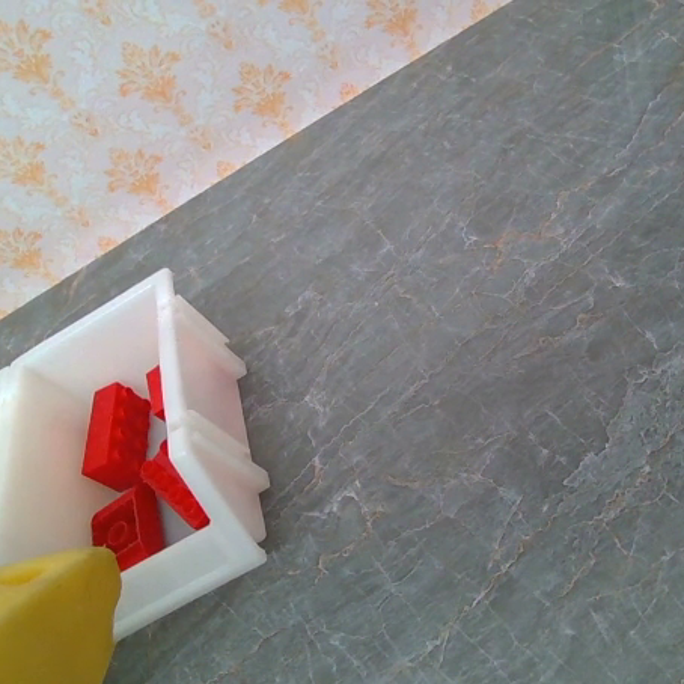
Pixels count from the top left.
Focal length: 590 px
Is the red bin @ column 214, row 452 less than 52 cm from where the fingers end?
(a) No
(b) Yes
b

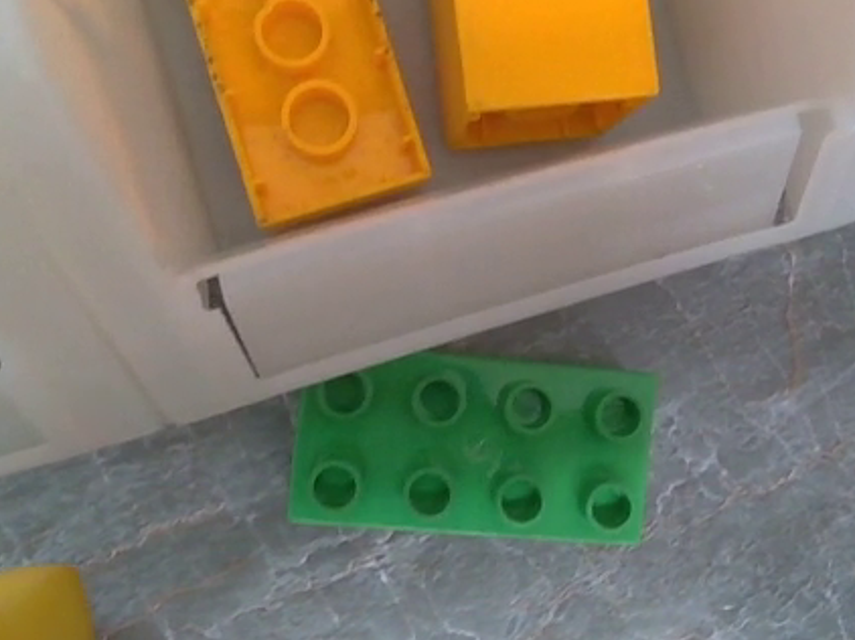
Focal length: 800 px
Is the flat green lego less than 2.2 cm from where the fingers end?
(a) Yes
(b) No
b

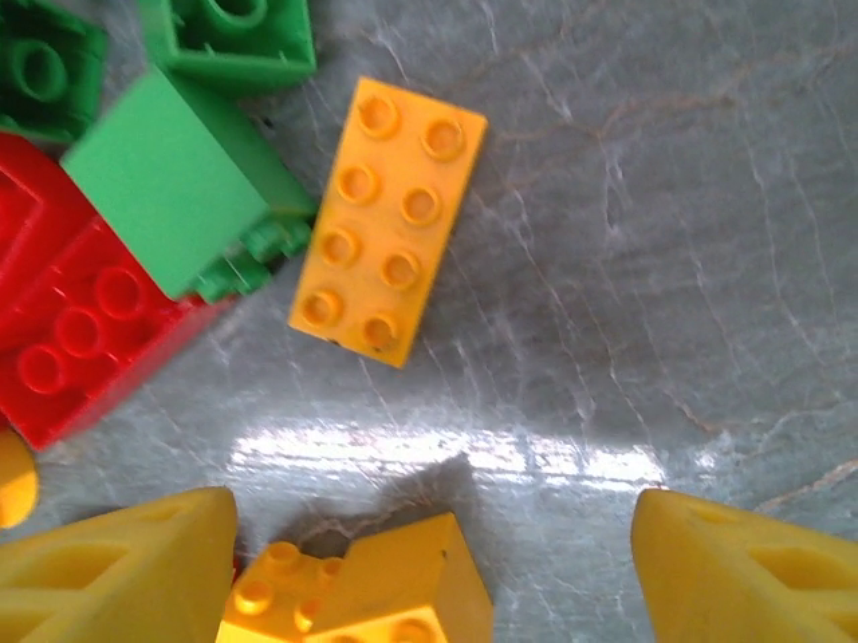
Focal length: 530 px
Is the orange lego less than 7 cm from where the fingers end?
(a) Yes
(b) No
a

